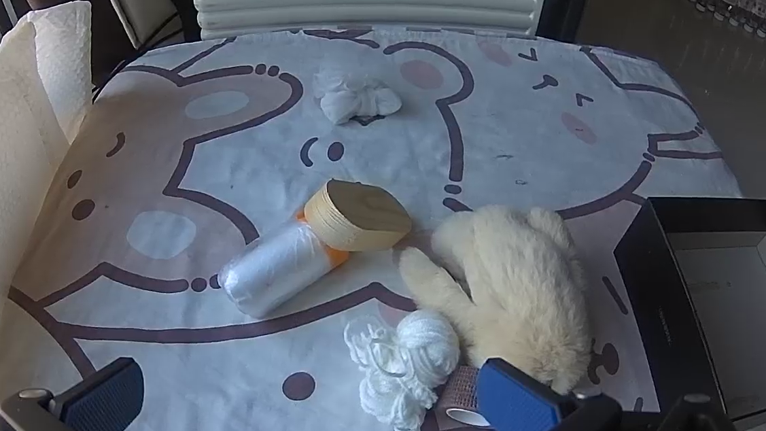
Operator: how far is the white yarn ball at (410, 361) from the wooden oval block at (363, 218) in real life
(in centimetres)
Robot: I get 10 cm.
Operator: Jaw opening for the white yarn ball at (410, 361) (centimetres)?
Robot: 6 cm, roughly.
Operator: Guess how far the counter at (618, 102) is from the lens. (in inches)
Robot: Looks like 19 in.
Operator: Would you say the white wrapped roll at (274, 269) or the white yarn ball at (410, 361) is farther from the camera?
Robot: The white wrapped roll is farther.
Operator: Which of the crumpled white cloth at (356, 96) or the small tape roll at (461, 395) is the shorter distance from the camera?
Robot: The nearer one is the small tape roll.
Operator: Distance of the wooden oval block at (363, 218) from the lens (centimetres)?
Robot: The depth is 33 cm.
